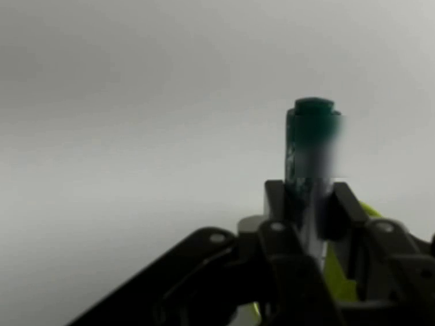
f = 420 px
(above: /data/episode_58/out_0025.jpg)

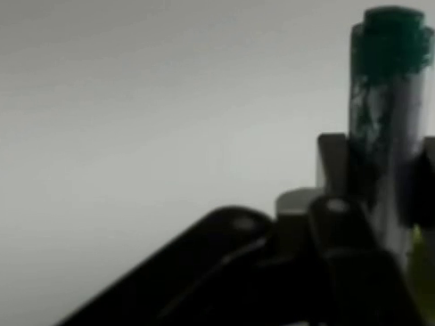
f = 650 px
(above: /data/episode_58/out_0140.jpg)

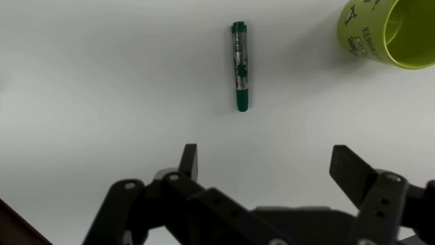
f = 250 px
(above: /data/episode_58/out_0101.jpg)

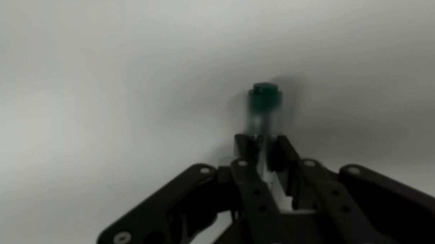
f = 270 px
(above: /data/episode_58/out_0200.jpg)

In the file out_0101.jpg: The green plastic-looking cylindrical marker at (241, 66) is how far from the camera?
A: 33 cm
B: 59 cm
A
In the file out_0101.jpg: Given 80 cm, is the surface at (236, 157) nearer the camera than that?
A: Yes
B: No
A
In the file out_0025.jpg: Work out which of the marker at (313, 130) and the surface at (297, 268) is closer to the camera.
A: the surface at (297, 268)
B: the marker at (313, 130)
A
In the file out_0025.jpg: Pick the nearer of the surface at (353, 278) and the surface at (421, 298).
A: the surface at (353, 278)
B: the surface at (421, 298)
B
